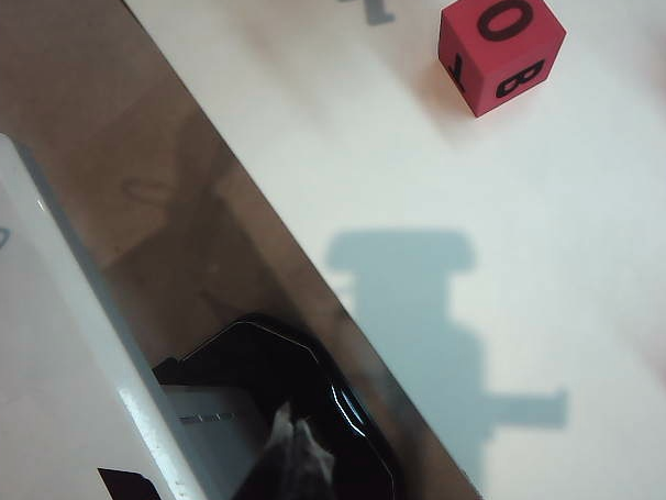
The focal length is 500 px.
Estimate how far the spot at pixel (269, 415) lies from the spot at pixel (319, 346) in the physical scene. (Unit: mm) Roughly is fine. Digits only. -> 164
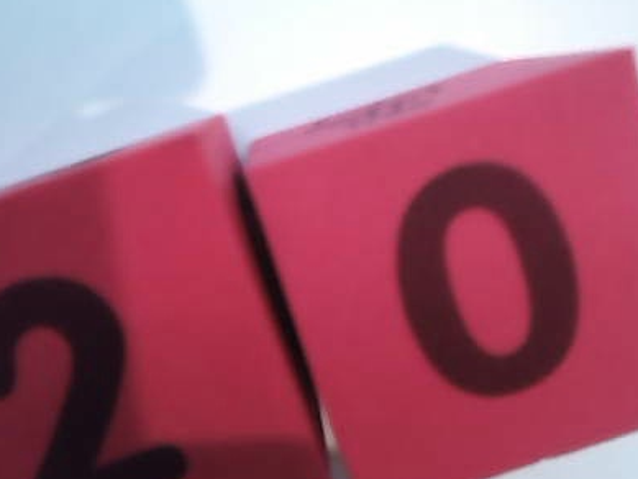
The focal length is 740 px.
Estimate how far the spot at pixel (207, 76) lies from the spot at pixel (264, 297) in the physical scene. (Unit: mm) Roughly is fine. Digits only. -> 56
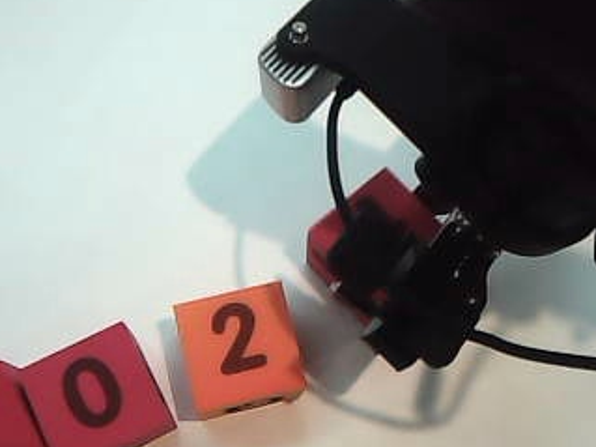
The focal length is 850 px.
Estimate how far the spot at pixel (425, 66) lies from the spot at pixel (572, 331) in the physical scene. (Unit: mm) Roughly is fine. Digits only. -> 206
